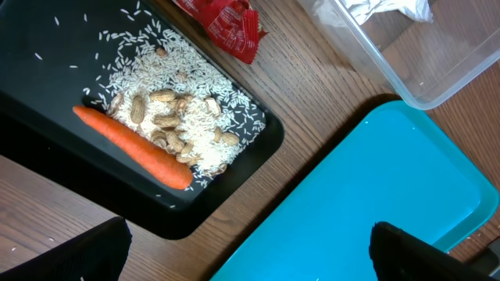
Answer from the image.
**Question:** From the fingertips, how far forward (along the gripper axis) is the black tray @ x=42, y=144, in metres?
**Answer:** 0.154 m forward.

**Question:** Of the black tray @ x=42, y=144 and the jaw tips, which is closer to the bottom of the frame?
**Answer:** The jaw tips are closer to the bottom edge than the black tray @ x=42, y=144.

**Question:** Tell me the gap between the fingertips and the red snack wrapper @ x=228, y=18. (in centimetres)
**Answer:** It measures 17.9 cm.

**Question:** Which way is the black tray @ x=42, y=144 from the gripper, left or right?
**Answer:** My answer: left.

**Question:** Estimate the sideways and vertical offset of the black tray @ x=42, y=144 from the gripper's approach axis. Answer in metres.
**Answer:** Move the gripper 0.209 m left and 0.042 m down.

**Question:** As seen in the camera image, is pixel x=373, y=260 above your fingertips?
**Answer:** No.

